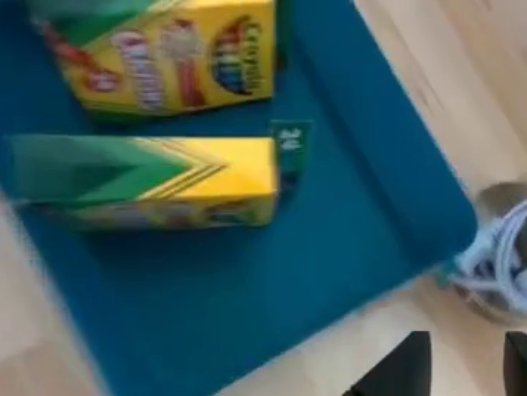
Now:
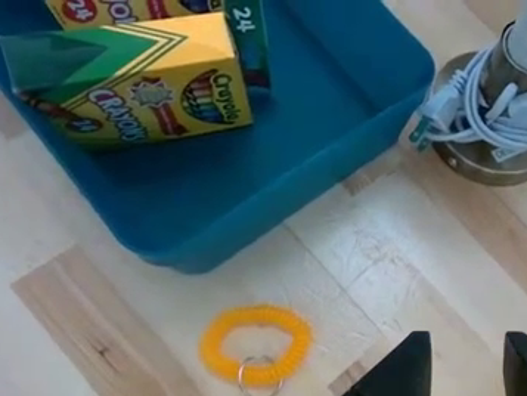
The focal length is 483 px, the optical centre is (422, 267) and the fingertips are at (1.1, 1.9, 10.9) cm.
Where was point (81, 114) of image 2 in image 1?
[89, 218]
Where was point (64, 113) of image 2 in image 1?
[68, 216]
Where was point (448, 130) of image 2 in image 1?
[471, 274]
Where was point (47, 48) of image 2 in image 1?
[68, 156]
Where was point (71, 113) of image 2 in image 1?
[77, 217]
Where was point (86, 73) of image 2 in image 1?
[106, 191]
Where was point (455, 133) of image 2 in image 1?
[480, 281]
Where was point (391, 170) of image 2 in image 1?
[406, 299]
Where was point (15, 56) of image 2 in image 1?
[29, 161]
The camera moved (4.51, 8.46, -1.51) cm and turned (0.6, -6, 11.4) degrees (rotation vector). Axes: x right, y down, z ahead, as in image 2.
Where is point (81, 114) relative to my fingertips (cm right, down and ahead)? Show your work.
Match in image 1: (89, 218)
Lens distortion: small
Without the rotation = (89, 218) rotated by (-0.6, 6, -11.4) degrees = (156, 284)
Parallax in y = 284 − 114 = 170 px
Pixels from centre = 284 − 267 = 17 px
Depth = (focal length × move down − pixels from centre × move ahead) / parallax = (483 × 8.46 − 17 × (-1.51)) / 170 = (4086.18 − (-25.67)) / 170 = 4111.85 / 170 = 24.2 cm
Right of the camera ≈ -17.3 cm
Down from the camera ≈ -7.8 cm
From the fingertips = (right, down, depth) − fingertips = (-17.3, -7.8, 24.2) − (1.1, 1.9, 10.9) = (-18.4, -9.7, 13.3) cm
Between the fingers? no
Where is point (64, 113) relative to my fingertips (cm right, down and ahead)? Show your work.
Match in image 1: (68, 216)
Lens distortion: small
Without the rotation = (68, 216) rotated by (-0.6, 6, -11.4) degrees = (138, 286)
Parallax in y = 286 − 113 = 173 px
Pixels from centre = 286 − 267 = 19 px
Depth = (focal length × move down − pixels from centre × move ahead) / parallax = (483 × 8.46 − 19 × (-1.51)) / 173 = (4086.18 − (-28.69)) / 173 = 4114.87 / 173 = 23.8 cm
Right of the camera ≈ -17.9 cm
Down from the camera ≈ -7.7 cm
From the fingertips = (right, down, depth) − fingertips = (-17.9, -7.7, 23.8) − (1.1, 1.9, 10.9) = (-19.0, -9.6, 12.9) cm
Between the fingers? no
